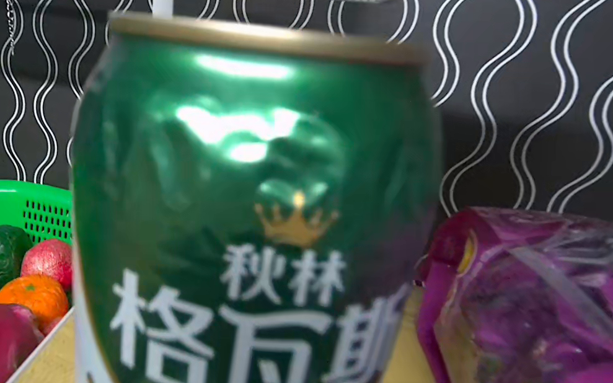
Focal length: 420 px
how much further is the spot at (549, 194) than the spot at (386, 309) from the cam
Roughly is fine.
~34 cm

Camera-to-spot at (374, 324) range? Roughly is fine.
~6 cm

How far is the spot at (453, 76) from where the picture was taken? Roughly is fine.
~39 cm

